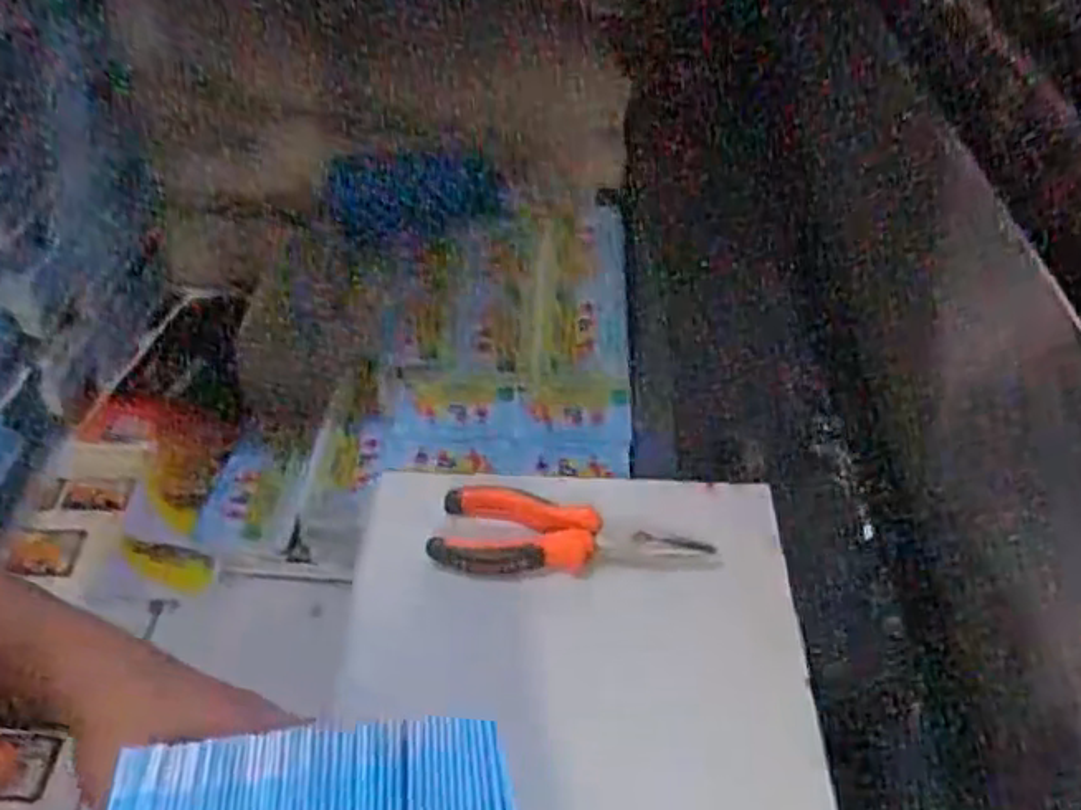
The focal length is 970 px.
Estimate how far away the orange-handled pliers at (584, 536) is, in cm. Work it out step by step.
Edge pixels: (426, 544), (714, 546)
Real span across the line of sight ≈ 17.0 cm
Span in the image = sqrt((714 - 426)^2 + (546 - 544)^2) = 288 px
Distance = focal length * real span / span in the image = 970 * 17.0 / 288 = 57.3 cm
